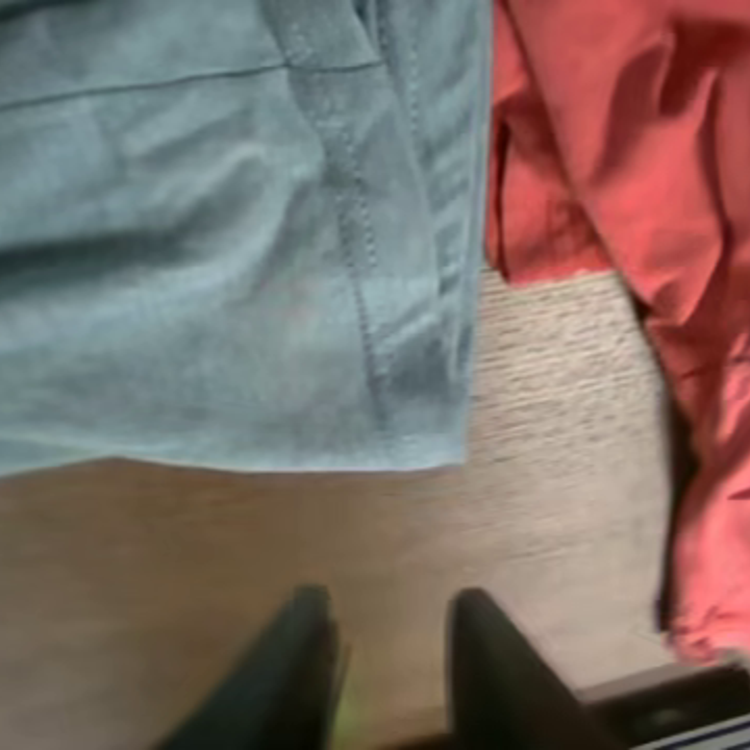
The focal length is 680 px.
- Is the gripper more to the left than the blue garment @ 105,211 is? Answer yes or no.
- no
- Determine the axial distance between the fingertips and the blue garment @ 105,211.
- 8.7 cm
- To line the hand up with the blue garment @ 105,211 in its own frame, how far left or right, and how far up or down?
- left 6.7 cm, up 4.0 cm
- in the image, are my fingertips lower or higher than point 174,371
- lower
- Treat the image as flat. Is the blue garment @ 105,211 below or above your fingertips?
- above
